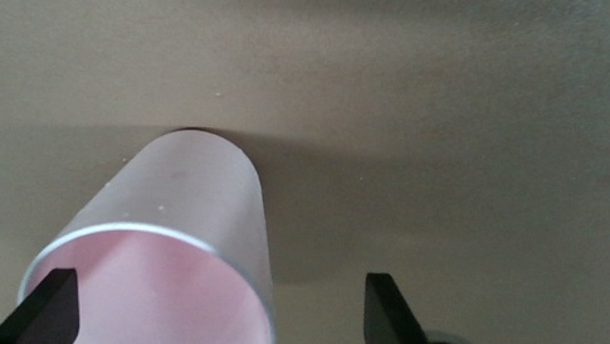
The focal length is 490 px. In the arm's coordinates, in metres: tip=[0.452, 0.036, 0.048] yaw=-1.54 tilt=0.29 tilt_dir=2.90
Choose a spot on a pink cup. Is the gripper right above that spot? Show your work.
Pink cup: pixel (175, 292)
Going straight down, the gripper lands at: (240, 205)
Error right in the image ≈ -0.023 m
Error up in the image ≈ -0.017 m
Image right, in the arm's axes = (cos(yaw), sin(yaw)) = (cos(-1.54), sin(-1.54)) = (0.031, -1.000)
Image up, in the arm's axes = (-sin(yaw), cos(yaw)) = (1.000, 0.031)
Move = error right × image right + error up × image up = -0.023 × (0.031, -1.000) + (-0.017) × (1.000, 0.031) = (-0.018, 0.022) m
Goal = tip + move = (0.452, 0.036) + (-0.018, 0.022) = (0.434, 0.058) m
Distance to move = √((-0.018)² + 0.022²) = 0.028 m
Lined up (within 0.02 m)? 0.028 ≥ 0.02, so no
